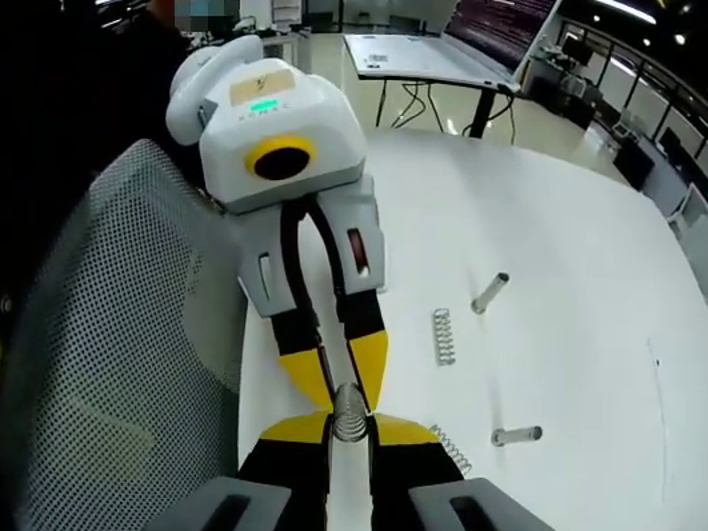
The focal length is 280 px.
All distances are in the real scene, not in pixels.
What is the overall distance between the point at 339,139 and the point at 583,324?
351 mm

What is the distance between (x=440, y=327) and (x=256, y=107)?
233 millimetres

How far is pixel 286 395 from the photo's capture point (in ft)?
0.692

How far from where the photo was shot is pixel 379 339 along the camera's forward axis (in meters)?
0.142

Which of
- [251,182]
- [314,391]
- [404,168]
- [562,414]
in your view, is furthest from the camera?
[404,168]

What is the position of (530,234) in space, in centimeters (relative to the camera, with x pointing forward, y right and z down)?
(34.0, 24.6, -4.9)

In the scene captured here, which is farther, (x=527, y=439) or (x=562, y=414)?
(x=562, y=414)

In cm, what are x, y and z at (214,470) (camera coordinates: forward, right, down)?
(17.4, -12.1, 17.4)

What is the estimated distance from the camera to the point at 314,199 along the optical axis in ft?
0.494

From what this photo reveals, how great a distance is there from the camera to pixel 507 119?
2545mm

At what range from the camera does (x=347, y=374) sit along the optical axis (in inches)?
8.83

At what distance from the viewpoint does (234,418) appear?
223 millimetres

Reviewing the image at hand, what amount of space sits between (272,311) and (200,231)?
150mm

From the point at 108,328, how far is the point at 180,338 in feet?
0.229

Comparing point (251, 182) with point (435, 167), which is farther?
point (435, 167)

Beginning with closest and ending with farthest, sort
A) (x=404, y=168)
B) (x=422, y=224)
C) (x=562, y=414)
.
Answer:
1. (x=562, y=414)
2. (x=422, y=224)
3. (x=404, y=168)

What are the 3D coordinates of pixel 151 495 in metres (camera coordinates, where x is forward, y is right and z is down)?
(0.107, -0.143, 0.158)

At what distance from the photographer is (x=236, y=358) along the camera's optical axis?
10.19 inches

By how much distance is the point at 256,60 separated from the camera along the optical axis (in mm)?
100

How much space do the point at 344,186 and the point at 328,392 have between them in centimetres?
11.2

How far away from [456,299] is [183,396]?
0.881 feet

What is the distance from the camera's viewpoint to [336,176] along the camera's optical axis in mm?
137

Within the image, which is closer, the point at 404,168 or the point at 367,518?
the point at 367,518
